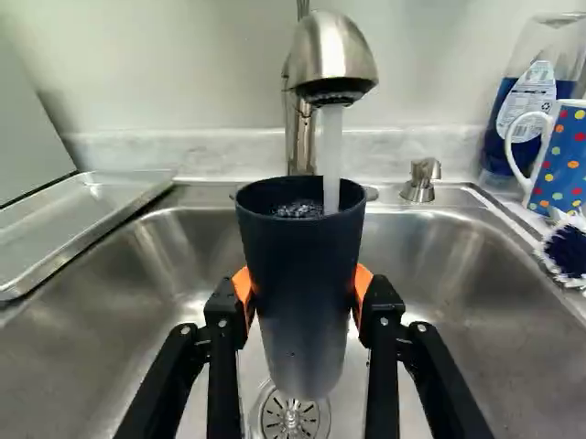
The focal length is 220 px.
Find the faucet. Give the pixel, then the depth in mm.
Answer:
(334, 55), 116 mm

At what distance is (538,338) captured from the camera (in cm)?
21.0

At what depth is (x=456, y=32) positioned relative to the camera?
326 mm

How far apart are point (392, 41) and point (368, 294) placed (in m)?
0.412

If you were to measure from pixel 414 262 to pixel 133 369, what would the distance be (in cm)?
47.0

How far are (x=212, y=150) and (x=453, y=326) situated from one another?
538mm

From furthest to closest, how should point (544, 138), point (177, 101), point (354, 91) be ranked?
point (177, 101) → point (544, 138) → point (354, 91)

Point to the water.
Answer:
(331, 146)

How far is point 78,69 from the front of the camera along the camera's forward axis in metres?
0.399

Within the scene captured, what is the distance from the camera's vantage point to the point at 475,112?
385 millimetres

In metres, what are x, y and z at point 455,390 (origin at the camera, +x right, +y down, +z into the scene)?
(0.064, 0.067, 0.088)

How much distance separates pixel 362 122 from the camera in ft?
1.351

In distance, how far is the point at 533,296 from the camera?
221mm

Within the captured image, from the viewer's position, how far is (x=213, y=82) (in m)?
0.396

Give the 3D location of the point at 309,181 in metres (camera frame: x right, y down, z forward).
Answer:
(0.006, -0.036, 0.166)

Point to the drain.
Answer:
(293,419)

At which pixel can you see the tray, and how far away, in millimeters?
(69, 224), 340 millimeters

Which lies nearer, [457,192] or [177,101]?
[457,192]

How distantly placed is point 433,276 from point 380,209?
14.0 cm

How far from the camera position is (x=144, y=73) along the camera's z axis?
396mm

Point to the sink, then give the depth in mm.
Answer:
[448,283], 340 mm

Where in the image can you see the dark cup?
(298, 306)

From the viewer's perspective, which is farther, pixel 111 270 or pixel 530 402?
pixel 111 270
